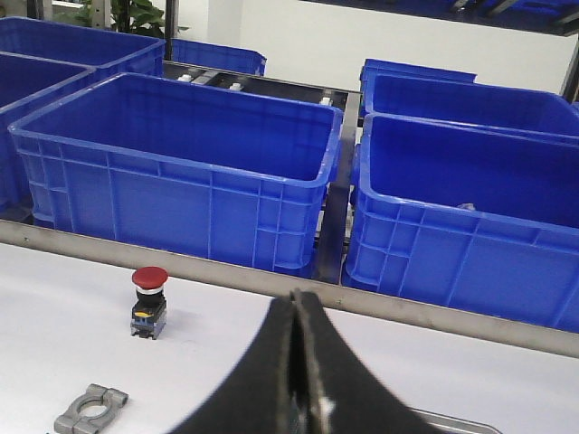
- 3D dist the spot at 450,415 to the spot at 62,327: 43 cm
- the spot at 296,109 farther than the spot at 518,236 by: 30 cm
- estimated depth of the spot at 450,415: 47 cm
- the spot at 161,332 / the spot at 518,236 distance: 43 cm
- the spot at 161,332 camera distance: 53 cm
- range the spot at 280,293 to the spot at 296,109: 36 cm
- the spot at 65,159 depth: 59 cm
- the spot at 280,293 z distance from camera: 62 cm
